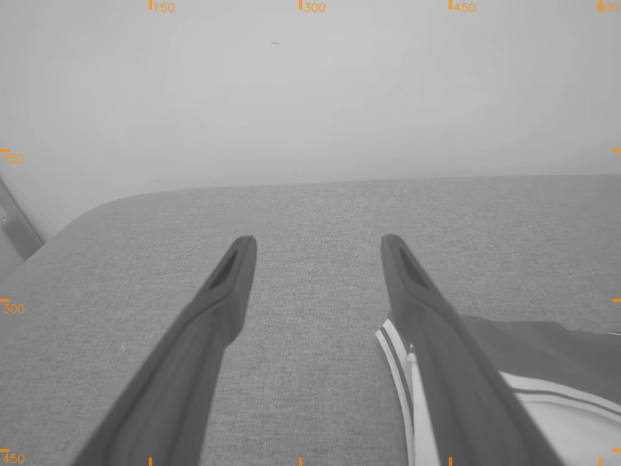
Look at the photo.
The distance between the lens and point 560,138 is 52.6 cm.
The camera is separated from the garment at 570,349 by 19.3 cm.
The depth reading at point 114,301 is 28.7 cm.
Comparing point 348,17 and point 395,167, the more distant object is point 395,167.
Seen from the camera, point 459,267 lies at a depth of 27.2 cm.
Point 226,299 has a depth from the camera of 8.1 cm.
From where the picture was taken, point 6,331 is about 28.1 cm away.
